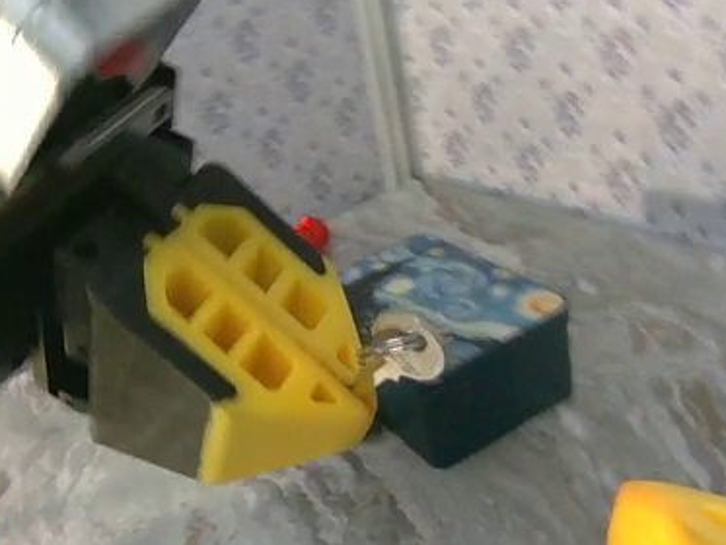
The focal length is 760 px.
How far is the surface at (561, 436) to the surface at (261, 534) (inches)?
About 8.2 inches, straight-line.
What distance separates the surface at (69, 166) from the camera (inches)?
It's about 6.5 inches away.
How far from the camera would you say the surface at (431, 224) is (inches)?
Close to 33.6 inches.
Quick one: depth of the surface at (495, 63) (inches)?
33.2 inches, roughly.
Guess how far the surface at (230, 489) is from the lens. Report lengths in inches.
Close to 20.9 inches.
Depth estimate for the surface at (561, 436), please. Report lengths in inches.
20.6 inches from the camera.
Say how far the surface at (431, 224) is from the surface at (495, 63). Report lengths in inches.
roughly 7.5 inches
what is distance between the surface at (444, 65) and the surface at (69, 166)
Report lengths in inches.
Just about 31.0 inches.
